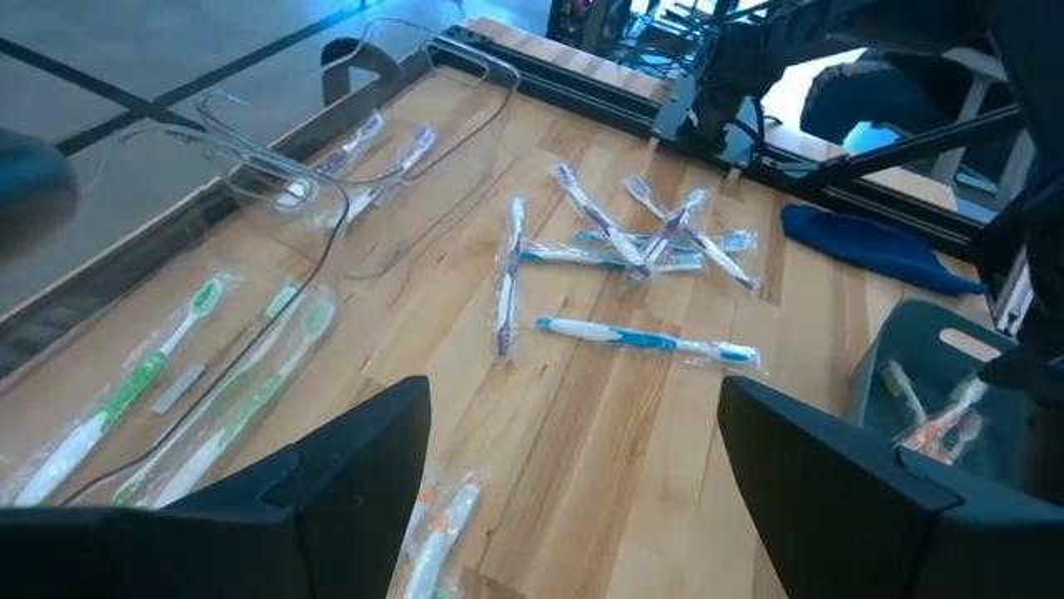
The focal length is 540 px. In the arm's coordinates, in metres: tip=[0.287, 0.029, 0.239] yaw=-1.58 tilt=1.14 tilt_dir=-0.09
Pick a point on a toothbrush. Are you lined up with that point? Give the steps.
Toothbrush: pixel (90, 431)
Going straight down, the gripper lands: below the image
Offset right in the image ≈ -0.240 m
Offset up in the image ≈ 0.108 m
Image right, in the arm's axes = (cos(yaw), sin(yaw)) = (cos(-1.58), sin(-1.58)) = (-0.009, -1.000)
Image up, in the arm's axes = (-sin(yaw), cos(yaw)) = (1.000, -0.009)
Move = offset right · image right + offset up · image up = -0.240 · (-0.009, -1.000) + 0.108 · (1.000, -0.009) = (0.110, 0.239) m
Target = tip + move = (0.287, 0.029) + (0.110, 0.239) = (0.397, 0.268) m
Distance to move = √(0.110² + 0.239²) = 0.263 m
Lined up (within 0.02 m)? 0.263 ≥ 0.02, so no
